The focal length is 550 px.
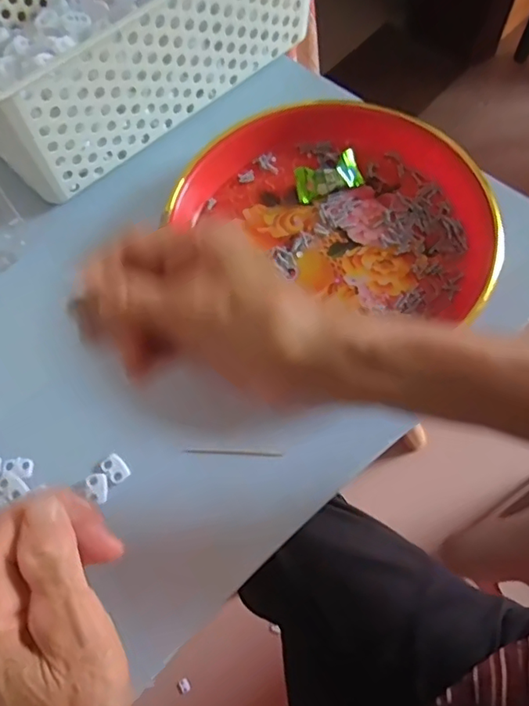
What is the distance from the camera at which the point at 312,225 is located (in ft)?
1.303

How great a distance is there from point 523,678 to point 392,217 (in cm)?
33.9

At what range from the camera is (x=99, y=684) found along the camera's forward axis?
210 millimetres

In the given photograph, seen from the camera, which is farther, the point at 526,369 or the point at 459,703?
the point at 459,703

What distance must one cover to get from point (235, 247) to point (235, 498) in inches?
7.00

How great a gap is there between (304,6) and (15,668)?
47.6 centimetres

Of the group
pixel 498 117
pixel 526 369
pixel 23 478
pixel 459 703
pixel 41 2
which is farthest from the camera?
pixel 498 117

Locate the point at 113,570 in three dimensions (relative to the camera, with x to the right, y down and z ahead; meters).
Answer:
(-0.088, 0.127, 0.322)

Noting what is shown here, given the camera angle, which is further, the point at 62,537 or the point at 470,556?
the point at 470,556

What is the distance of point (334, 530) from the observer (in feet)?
1.536

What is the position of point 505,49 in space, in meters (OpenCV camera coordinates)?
(0.688, -0.864, 1.575)

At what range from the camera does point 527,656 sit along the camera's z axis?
1.303 ft

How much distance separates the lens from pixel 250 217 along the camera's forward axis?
40.6 centimetres

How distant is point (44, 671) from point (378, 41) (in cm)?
194.2

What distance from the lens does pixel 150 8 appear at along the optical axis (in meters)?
0.349

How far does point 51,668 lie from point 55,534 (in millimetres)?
49

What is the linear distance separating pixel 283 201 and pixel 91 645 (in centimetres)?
31.2

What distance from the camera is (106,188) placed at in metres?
0.431

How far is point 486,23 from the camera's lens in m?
1.511

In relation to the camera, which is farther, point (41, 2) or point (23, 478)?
point (41, 2)

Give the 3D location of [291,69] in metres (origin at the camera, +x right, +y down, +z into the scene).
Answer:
(0.023, -0.242, 0.472)

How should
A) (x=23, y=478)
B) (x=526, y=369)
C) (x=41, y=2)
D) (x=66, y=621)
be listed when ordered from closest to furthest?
(x=66, y=621) → (x=526, y=369) → (x=23, y=478) → (x=41, y=2)

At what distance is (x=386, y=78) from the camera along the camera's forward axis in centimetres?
183.4
